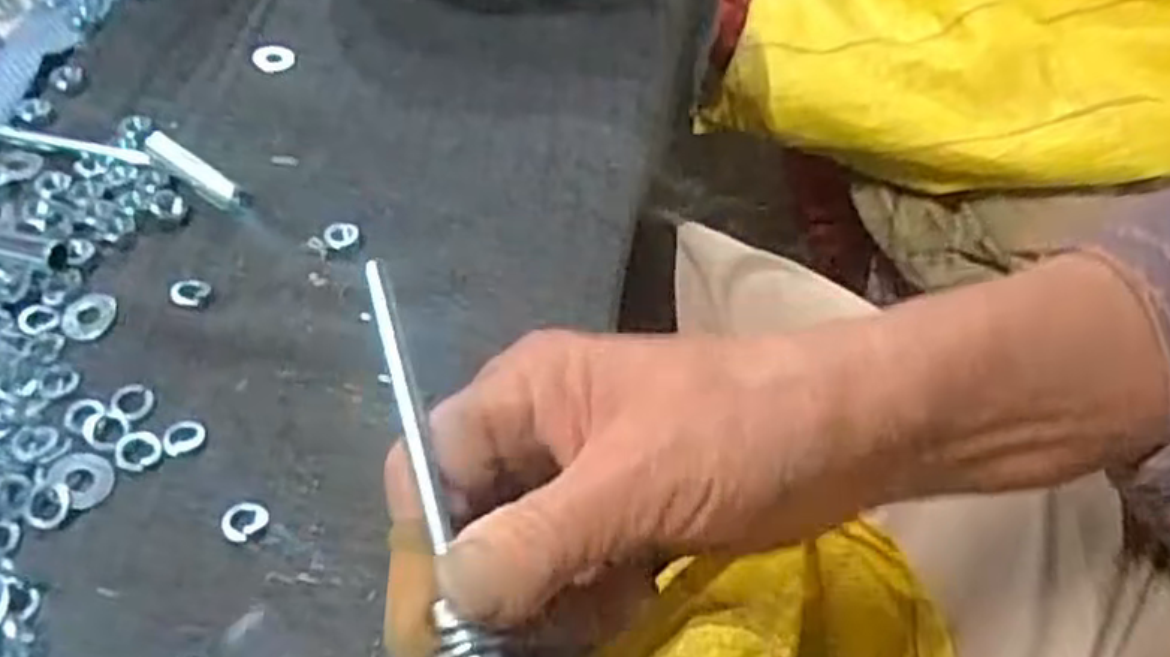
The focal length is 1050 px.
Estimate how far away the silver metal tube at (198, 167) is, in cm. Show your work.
Endpoints: (144, 139), (241, 206)
Physical size ≈ 4.6 cm
Size in pixels = √((241 − 144)² + (206 − 139)²) = 118 px
Depth = focal length × physical size / size in pixels = 1050 × 4.6 / 118 = 40.9 cm
